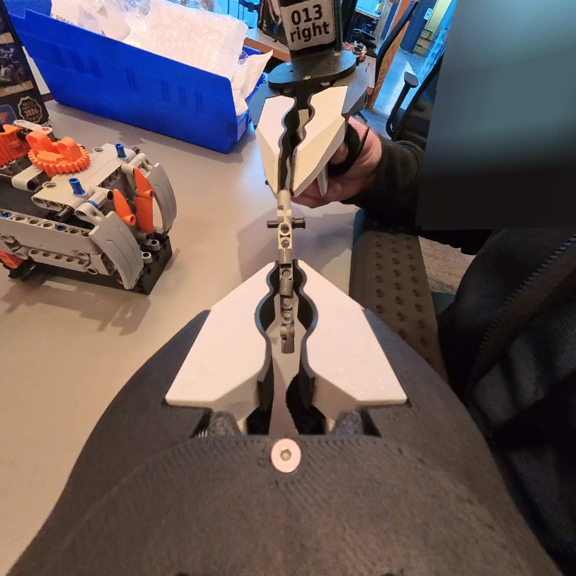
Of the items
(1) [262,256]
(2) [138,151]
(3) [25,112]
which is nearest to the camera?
(2) [138,151]

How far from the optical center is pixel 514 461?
0.548 feet

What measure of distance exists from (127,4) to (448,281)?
70.22 inches

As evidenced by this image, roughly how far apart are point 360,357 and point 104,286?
0.765ft

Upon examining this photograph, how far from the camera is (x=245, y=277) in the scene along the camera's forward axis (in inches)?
10.19

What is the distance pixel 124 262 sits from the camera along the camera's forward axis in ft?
0.54

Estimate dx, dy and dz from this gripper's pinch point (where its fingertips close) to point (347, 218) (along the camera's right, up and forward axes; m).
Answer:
(0.092, 0.091, 0.221)

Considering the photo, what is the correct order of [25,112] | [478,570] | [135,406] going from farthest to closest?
[25,112]
[135,406]
[478,570]

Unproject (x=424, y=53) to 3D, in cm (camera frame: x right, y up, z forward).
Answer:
(260.5, 445.9, 459.6)

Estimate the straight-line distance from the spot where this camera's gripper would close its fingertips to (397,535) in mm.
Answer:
127

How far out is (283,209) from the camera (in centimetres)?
13.4

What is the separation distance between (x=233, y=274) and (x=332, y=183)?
13.5cm

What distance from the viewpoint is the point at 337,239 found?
1.102ft

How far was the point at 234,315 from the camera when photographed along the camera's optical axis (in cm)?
9.2

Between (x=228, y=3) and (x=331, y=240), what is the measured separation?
5231 millimetres

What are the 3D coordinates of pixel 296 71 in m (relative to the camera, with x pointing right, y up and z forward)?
(0.007, 0.176, 0.197)

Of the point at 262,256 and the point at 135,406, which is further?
the point at 262,256

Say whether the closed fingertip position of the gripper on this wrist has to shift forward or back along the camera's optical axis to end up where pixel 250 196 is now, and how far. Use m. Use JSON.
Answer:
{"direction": "forward", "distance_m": 0.194}

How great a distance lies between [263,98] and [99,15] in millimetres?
375

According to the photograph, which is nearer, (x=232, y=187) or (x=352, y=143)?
(x=352, y=143)

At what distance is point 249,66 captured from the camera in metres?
0.37

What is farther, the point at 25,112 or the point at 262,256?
the point at 25,112

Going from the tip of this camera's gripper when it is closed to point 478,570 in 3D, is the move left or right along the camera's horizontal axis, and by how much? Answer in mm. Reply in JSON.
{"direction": "right", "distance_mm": 29}

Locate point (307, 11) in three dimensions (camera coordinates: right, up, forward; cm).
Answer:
(1.4, 20.8, 18.2)

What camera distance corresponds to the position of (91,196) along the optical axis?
0.491 ft

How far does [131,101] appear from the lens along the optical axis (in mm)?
352

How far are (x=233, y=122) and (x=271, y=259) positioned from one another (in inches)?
8.99
